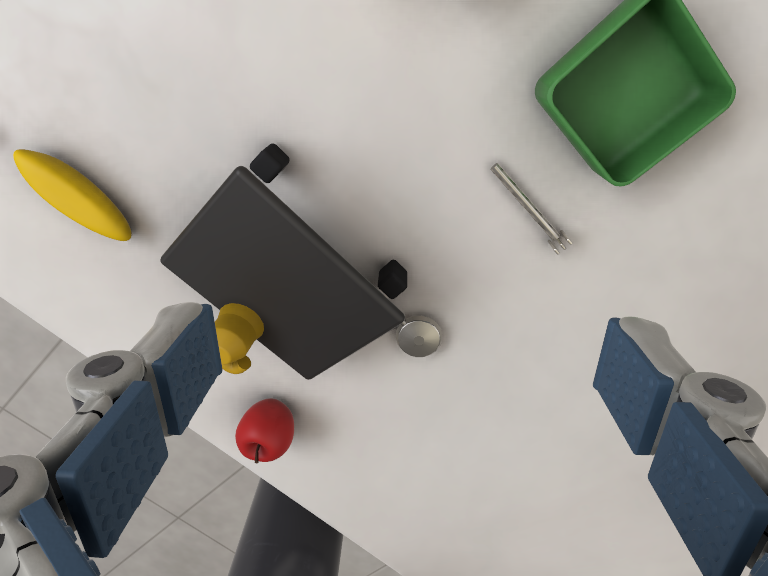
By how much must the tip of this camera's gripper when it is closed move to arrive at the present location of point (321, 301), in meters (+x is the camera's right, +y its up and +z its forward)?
(-0.044, 0.007, 0.163)

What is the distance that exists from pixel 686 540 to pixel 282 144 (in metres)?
0.288

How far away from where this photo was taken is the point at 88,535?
8.9cm

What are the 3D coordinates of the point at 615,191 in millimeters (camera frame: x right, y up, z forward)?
(150, 62, 320)

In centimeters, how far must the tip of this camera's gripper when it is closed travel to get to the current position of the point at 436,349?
23.5

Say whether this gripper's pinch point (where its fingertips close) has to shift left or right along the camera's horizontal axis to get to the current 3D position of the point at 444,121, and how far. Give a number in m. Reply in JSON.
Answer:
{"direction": "right", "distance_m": 0.031}

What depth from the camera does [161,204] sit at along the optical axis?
0.337 metres

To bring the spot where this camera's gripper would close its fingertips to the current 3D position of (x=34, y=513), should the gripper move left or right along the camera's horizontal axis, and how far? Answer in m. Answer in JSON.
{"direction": "left", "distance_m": 0.060}

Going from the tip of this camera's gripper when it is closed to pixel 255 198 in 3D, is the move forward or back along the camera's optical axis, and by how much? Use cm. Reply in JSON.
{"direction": "forward", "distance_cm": 12.9}

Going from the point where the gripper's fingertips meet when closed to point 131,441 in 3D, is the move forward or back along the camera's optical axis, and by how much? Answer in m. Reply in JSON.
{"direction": "back", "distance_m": 0.040}

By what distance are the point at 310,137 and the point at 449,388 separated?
8.61 inches

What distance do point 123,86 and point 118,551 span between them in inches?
72.43

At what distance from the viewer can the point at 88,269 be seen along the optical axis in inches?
14.26

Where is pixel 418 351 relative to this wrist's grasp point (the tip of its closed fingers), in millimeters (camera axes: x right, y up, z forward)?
(20, -32, 232)

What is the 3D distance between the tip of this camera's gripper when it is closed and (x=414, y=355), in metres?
0.237

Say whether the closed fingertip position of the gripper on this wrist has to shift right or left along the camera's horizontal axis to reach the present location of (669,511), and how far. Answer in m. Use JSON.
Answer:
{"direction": "right", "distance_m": 0.052}

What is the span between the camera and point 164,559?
1668 millimetres

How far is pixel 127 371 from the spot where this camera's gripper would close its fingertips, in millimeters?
70

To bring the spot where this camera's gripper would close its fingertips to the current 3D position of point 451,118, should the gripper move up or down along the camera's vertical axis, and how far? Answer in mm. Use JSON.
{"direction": "up", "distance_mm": 119}

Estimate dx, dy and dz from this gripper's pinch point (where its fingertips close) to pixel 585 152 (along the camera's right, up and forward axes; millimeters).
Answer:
(106, 91, 138)
